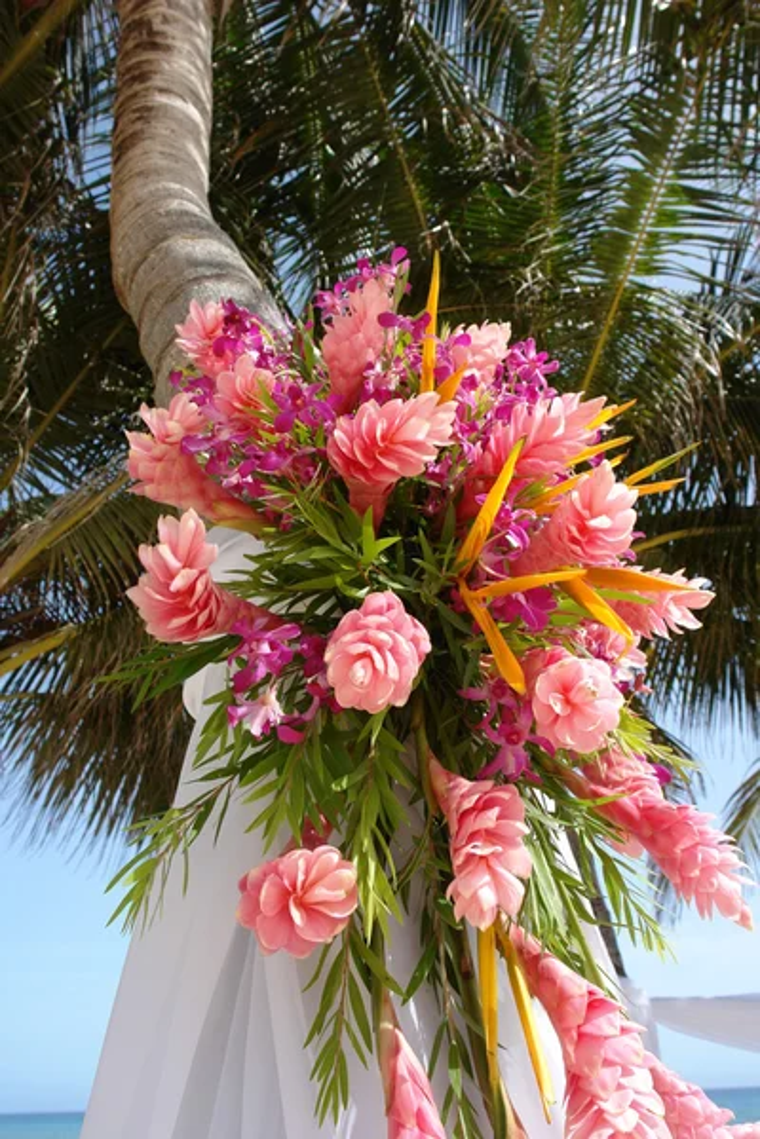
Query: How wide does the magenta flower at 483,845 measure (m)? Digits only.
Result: 0.07
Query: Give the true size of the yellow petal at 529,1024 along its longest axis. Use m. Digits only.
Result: 0.20
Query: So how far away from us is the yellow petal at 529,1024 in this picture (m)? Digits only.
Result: 1.62
